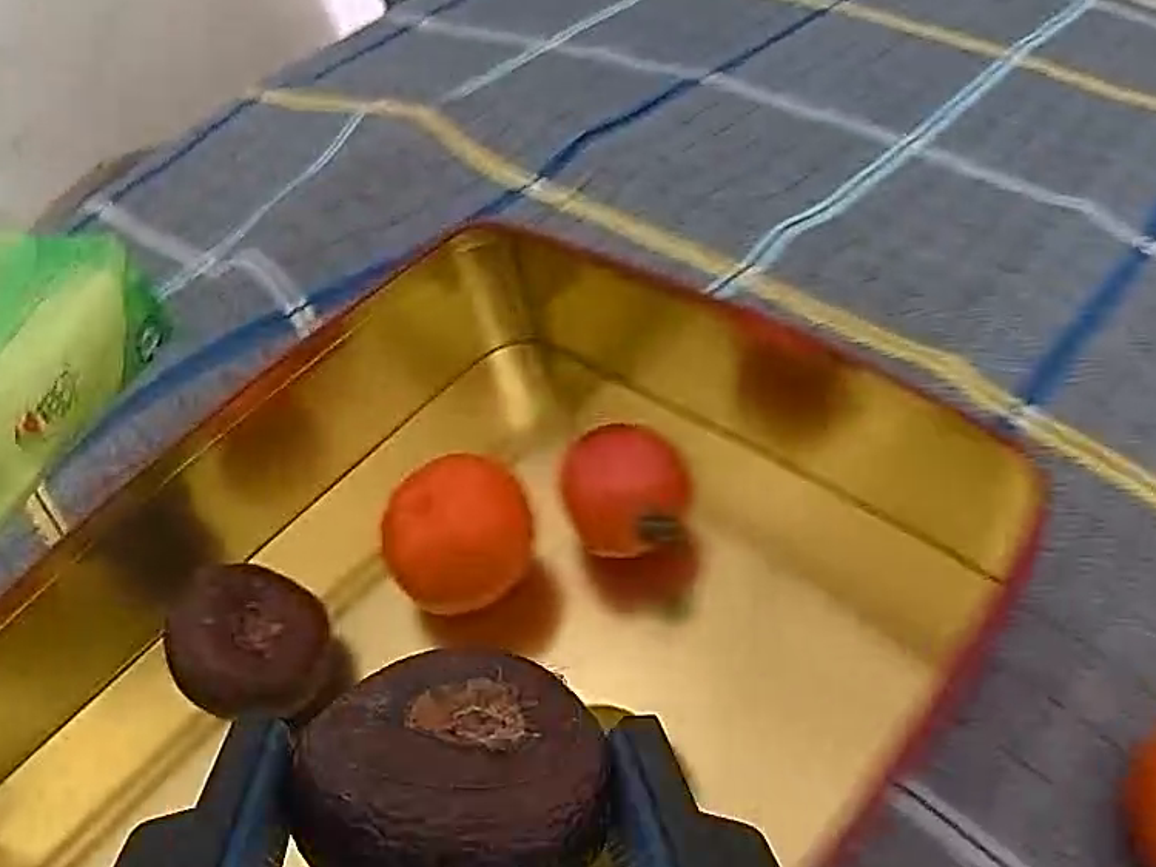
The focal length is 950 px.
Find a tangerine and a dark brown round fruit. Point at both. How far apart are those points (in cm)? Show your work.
Tangerine: at (458, 520), depth ~ 21.9 cm
Dark brown round fruit: at (450, 792), depth ~ 10.5 cm
Difference across the image ~ 2.7 cm
Depth difference = 21.9 - 10.5 = 11.4 cm
Total distance = sqrt(difference across the image**2 + depth difference**2) = sqrt(2.7**2 + 11.4**2) = 11.7 cm
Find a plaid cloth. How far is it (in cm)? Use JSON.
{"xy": [1041, 185], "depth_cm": 28.7}
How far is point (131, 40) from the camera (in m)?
0.933
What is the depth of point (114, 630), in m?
0.244
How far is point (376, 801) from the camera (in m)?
0.105
